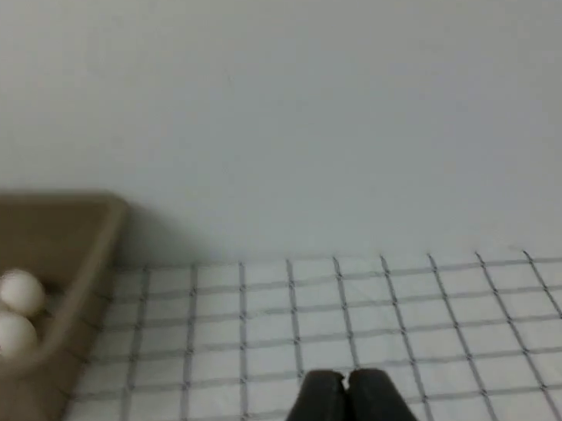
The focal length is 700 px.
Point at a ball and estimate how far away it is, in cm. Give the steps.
Location: (19, 289)
Endpoints: (2, 274), (40, 309)
Size in the image = √((40 − 2)² + (309 − 274)²) = 52 px
Real size ≈ 4.6 cm
Depth = focal length × real size / size in the image = 700 × 4.6 / 52 = 61.9 cm
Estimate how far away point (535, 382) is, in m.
0.57
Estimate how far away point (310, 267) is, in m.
0.71
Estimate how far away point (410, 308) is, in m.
0.66
